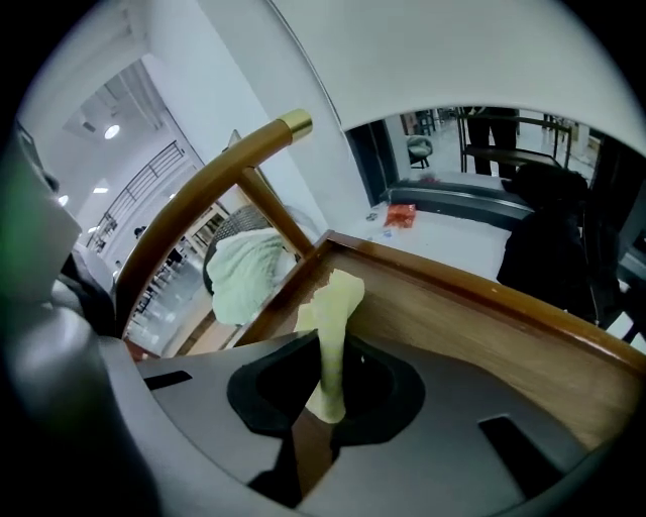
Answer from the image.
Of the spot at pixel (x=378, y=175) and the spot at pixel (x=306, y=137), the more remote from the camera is the spot at pixel (x=378, y=175).
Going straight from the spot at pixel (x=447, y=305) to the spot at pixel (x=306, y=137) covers 52 cm.
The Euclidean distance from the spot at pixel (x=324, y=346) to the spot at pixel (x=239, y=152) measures 16 cm.
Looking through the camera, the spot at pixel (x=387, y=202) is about 63 cm away.
